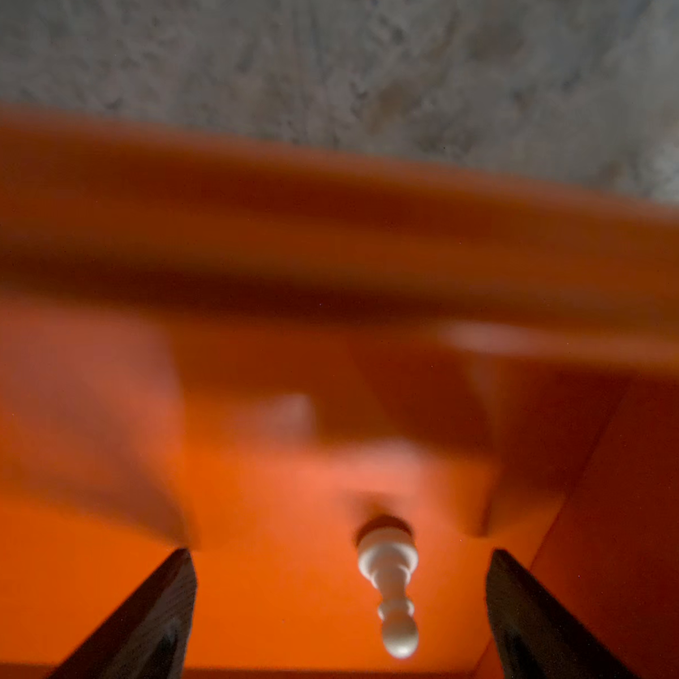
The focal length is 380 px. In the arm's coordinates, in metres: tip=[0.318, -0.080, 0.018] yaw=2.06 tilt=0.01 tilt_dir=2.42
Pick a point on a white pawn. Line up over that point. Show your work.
White pawn: pixel (386, 545)
Spot straight below the gripper: (335, 538)
Error right in the image ≈ 0.013 m
Error up in the image ≈ 0.003 m
Image right, in the arm's axes = (cos(yaw), sin(yaw)) = (cos(2.06), sin(2.06)) = (-0.470, 0.883)
Image up, in the arm's axes = (-sin(yaw), cos(yaw)) = (-0.883, -0.470)
Move = error right · image right + error up · image up = 0.013 · (-0.470, 0.883) + 0.003 · (-0.883, -0.470) = (-0.009, 0.010) m
Goal = tip + move = (0.318, -0.080) + (-0.009, 0.010) = (0.309, -0.070) m
Distance to move = √((-0.009)² + 0.010²) = 0.013 m
Lined up before the move (within 0.02 m)? 0.013 < 0.02, so yes
